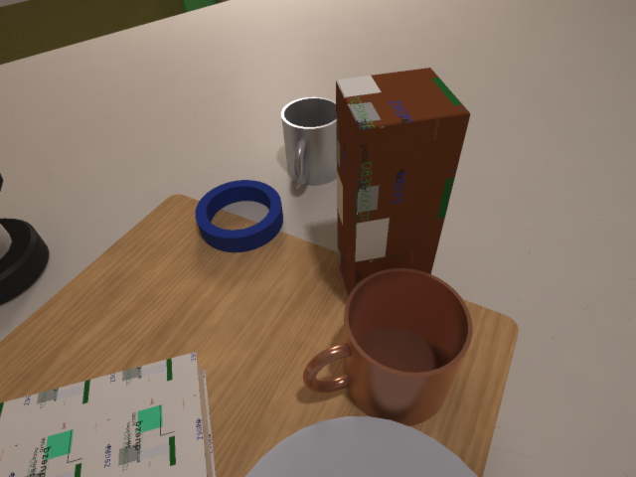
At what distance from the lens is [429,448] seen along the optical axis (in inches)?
12.14

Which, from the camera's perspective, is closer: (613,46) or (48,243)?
(48,243)

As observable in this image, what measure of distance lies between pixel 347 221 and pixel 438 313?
10.8 cm

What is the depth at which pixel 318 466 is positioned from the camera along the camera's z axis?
311 mm

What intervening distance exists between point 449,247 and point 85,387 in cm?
37.4

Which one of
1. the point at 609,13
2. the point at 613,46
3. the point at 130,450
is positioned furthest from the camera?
the point at 609,13

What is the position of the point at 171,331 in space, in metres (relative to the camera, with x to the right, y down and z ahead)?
(-0.143, 0.090, 0.408)

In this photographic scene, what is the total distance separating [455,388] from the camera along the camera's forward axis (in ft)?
1.18

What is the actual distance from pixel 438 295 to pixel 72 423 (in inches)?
11.75

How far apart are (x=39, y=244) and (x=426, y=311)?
16.41 inches

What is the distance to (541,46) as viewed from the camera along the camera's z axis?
0.82m

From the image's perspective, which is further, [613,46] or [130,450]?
[613,46]

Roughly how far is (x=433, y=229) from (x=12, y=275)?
1.372 feet

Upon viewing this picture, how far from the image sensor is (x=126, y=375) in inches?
13.50

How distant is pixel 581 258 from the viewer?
0.45 m

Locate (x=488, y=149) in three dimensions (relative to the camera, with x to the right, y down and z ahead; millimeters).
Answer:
(240, -125, 592)

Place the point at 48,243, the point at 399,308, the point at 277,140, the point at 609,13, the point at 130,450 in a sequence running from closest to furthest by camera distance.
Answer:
the point at 130,450 → the point at 399,308 → the point at 48,243 → the point at 277,140 → the point at 609,13

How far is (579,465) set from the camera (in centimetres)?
31.4

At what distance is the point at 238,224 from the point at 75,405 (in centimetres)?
25.2

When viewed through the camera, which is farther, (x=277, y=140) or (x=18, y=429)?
(x=277, y=140)

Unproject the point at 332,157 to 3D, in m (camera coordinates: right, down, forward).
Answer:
(0.018, -0.102, 0.531)

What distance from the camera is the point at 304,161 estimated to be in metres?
0.53

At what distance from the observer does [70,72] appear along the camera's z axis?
2.703 feet
